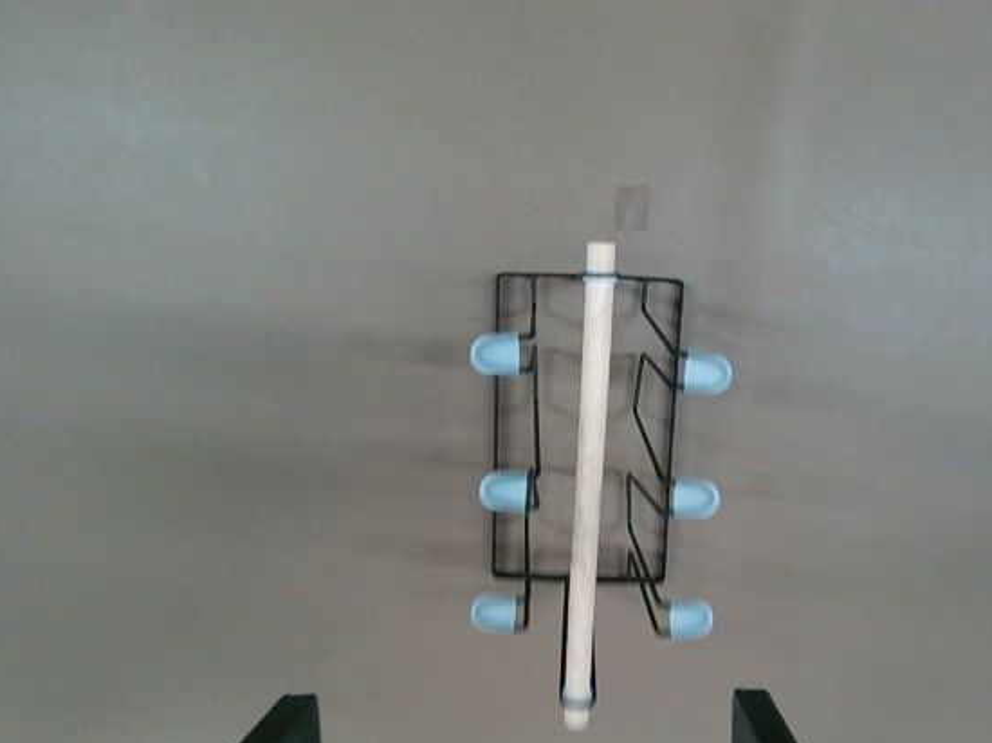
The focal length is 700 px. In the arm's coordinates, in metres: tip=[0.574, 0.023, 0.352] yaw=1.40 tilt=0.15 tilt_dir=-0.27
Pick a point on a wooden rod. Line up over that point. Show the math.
Wooden rod: at (587, 476)
Spot straight below the gripper: (566, 411)
Gap right in the image ≈ 0.015 m
Gap up in the image ≈ -0.003 m
Image right, in the arm's axes = (cos(yaw), sin(yaw)) = (cos(1.40), sin(1.40)) = (0.170, 0.985)
Image up, in the arm's axes = (-sin(yaw), cos(yaw)) = (-0.985, 0.170)
Move = gap right * image right + gap up * image up = 0.015 * (0.170, 0.985) + (-0.003) * (-0.985, 0.170) = (0.006, 0.014) m
Target = tip + move = (0.574, 0.023) + (0.006, 0.014) = (0.580, 0.037) m
Length of the move = sqrt(0.006^2 + 0.014^2) = 0.015 m
Lined up before the move (within 0.02 m)? 0.015 < 0.02, so yes
